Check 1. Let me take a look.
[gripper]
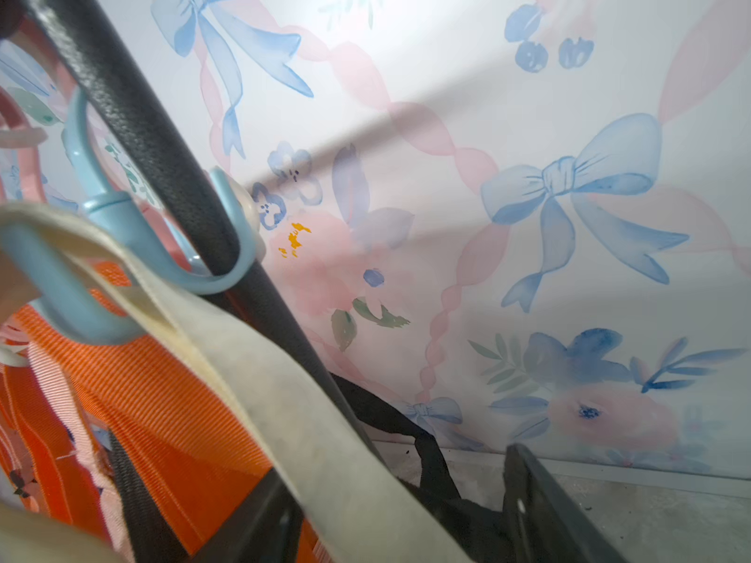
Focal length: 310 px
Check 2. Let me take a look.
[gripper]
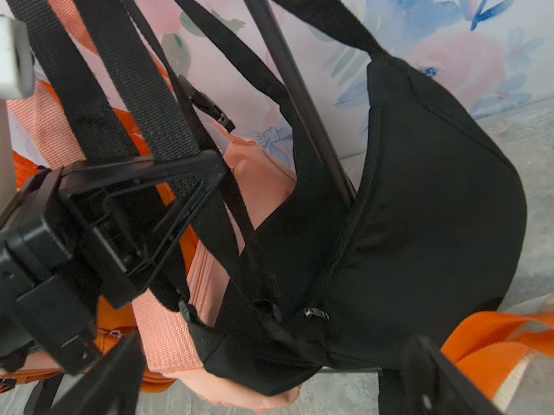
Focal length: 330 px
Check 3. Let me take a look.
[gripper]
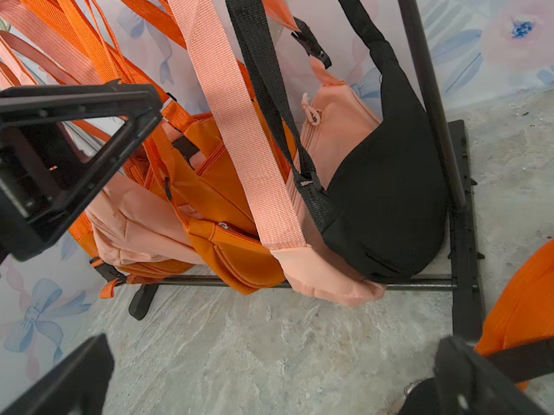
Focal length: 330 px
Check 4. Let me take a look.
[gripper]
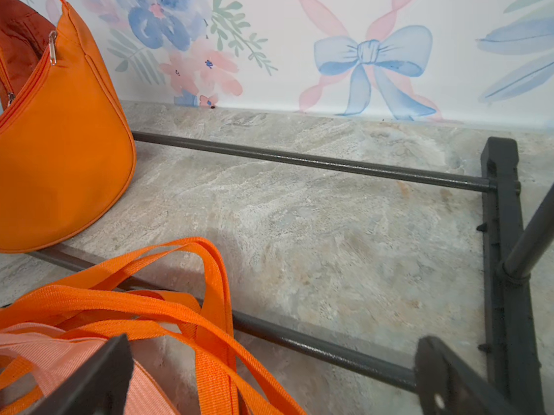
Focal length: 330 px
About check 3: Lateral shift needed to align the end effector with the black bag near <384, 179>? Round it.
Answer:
Right: 12 cm
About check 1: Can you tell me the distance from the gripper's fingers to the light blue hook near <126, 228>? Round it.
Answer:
~10 cm
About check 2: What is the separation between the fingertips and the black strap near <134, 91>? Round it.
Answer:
~14 cm
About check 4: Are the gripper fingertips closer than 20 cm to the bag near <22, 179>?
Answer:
No
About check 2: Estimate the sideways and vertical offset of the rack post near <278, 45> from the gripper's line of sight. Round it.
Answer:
Left: 0 cm and up: 6 cm
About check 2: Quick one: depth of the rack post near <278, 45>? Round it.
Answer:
~21 cm
